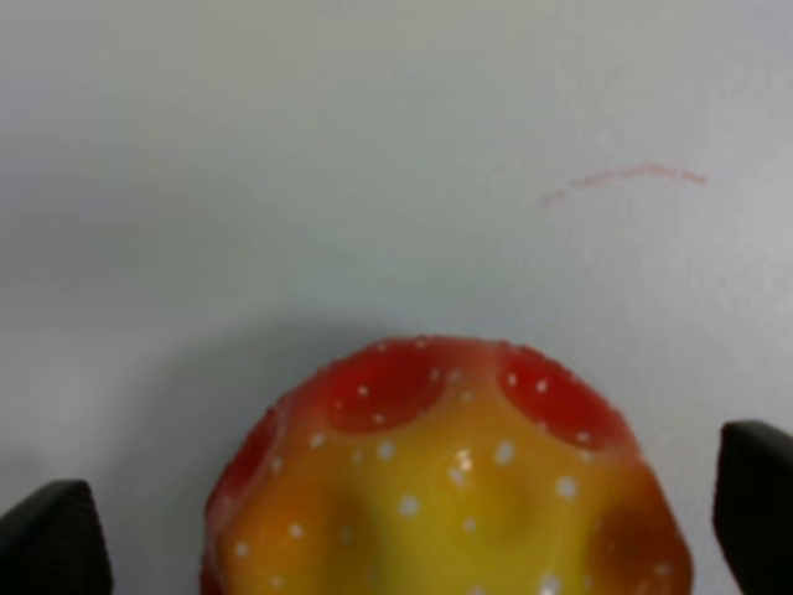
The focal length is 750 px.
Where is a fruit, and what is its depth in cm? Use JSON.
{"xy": [446, 485], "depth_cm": 7.9}
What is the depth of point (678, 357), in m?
0.14
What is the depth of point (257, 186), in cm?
13.5
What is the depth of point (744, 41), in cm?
13.7
